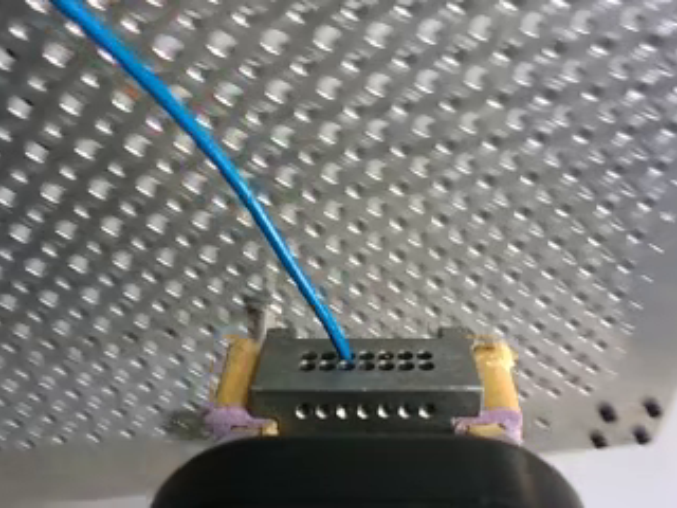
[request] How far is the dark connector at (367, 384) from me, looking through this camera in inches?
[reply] Approximately 4.4 in.
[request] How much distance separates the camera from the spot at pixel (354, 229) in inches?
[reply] That's 11.9 in.
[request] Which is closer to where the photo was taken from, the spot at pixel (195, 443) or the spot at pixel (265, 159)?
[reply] Closer: the spot at pixel (265, 159)
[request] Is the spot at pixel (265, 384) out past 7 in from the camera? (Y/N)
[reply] N
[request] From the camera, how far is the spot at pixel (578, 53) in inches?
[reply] I'd estimate 10.0 in.
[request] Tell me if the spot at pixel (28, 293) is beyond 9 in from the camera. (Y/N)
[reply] Y
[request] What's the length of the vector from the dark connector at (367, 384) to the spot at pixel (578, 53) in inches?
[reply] Around 7.7 in, point to point.
